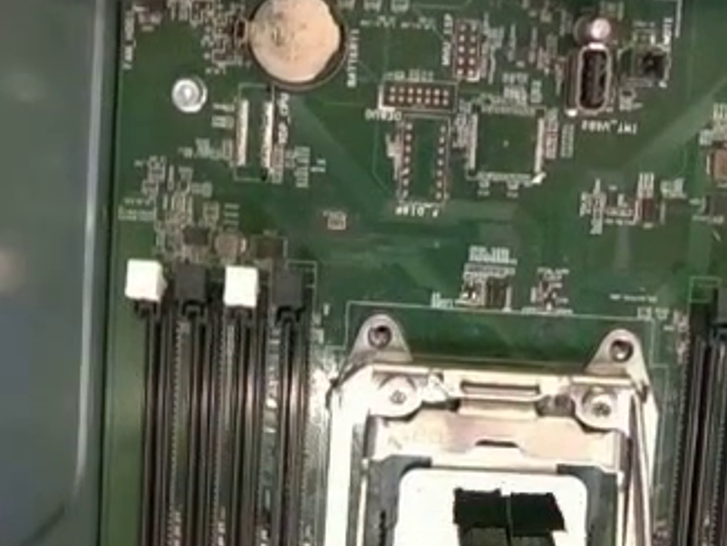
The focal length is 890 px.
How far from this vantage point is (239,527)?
0.714 ft

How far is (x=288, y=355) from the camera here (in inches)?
8.22

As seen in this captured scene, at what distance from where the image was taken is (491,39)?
0.644 ft

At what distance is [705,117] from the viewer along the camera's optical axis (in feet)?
0.640

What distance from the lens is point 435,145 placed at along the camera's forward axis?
0.201 metres

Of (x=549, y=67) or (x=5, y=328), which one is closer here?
(x=5, y=328)

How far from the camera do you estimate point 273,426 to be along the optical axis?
0.212 metres

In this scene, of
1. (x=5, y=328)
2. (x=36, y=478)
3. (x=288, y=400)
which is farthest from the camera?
(x=288, y=400)

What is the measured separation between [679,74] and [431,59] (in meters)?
0.057

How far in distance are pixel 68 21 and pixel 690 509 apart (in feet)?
0.579

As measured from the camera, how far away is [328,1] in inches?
7.59

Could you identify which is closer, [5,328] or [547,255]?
[5,328]

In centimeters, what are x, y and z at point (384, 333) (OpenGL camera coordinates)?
(0.5, -1.4, -20.9)

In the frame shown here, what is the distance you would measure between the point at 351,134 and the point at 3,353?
0.084 meters

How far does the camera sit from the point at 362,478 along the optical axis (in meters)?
0.210

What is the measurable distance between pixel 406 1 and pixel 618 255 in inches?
3.01

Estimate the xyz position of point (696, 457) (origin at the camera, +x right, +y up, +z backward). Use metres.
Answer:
(0.079, -0.044, -0.205)

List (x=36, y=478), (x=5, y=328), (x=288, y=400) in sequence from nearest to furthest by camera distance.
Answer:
(x=5, y=328) < (x=36, y=478) < (x=288, y=400)

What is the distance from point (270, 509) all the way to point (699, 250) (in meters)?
0.117

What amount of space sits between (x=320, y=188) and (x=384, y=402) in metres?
0.051

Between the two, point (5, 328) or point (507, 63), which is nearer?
point (5, 328)

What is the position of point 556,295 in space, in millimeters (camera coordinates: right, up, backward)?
(45, -5, -204)

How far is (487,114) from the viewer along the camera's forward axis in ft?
0.653
